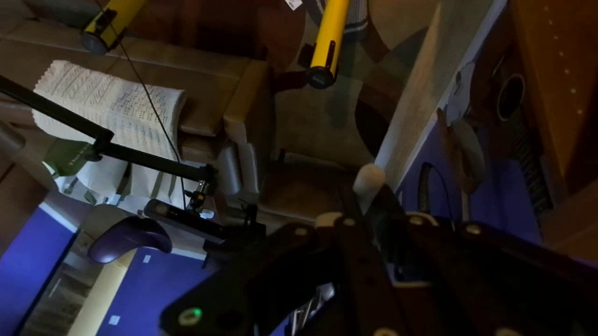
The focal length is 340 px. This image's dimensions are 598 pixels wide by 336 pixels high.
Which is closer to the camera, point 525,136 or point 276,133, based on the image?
point 525,136

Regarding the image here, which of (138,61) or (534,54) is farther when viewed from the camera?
(138,61)

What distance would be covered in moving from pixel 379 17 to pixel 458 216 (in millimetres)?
1026

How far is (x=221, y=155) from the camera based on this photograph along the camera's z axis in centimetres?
177.9

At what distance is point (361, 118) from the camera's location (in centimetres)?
232.1

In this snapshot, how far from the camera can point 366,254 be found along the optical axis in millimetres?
100

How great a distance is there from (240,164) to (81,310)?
14.905ft

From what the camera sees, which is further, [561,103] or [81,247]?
[81,247]

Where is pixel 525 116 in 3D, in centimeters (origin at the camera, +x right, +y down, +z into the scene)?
(54.6, -13.1, 83.5)

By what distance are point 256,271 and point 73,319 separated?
608.0 cm

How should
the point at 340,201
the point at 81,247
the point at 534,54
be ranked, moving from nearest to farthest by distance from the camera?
the point at 340,201 → the point at 534,54 → the point at 81,247

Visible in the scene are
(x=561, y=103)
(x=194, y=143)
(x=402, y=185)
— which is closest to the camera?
(x=561, y=103)

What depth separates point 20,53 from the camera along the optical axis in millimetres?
1681

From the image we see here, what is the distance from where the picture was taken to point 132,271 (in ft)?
16.595

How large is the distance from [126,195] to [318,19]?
4.690 feet

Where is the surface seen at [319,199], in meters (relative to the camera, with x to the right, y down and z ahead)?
(0.131, 0.211, 2.496)

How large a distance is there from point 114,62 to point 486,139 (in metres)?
1.658

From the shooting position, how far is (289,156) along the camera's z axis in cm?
282.3

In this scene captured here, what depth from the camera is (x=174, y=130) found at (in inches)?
58.03

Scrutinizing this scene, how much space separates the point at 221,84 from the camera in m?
1.653

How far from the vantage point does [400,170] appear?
2.705 metres

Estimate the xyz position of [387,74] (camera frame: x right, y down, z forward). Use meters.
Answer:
(0.501, -0.554, 1.979)

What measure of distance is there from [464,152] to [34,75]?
6.235ft
